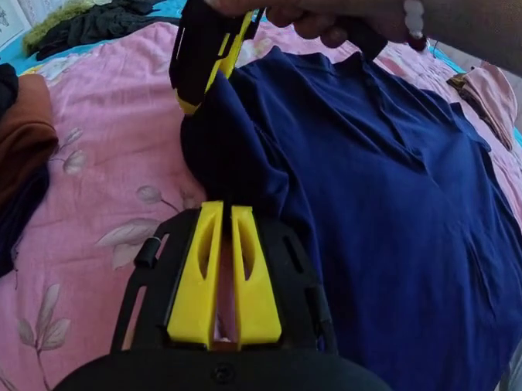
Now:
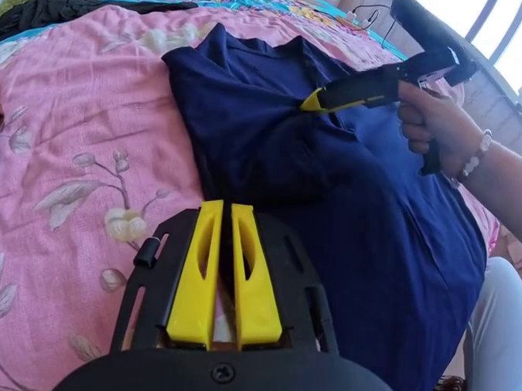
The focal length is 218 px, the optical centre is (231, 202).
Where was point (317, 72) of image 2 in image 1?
[379, 92]
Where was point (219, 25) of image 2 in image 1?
[273, 42]
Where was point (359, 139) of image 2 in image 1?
[427, 170]
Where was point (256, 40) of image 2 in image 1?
[319, 55]
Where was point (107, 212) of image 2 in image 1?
hidden
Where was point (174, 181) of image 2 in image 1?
hidden
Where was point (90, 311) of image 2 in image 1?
hidden
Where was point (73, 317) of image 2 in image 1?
hidden
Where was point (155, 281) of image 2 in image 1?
on the gripper
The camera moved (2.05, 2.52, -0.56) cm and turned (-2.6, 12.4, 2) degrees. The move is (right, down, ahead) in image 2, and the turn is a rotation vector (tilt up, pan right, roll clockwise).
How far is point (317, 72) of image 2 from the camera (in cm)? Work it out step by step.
Same point in image 1: (379, 92)
Lens distortion: too large to triangulate
Depth by eye ≈ 32.2 cm
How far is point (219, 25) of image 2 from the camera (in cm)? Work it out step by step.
Same point in image 1: (273, 42)
Lens distortion: too large to triangulate
Depth by eye ≈ 28.4 cm
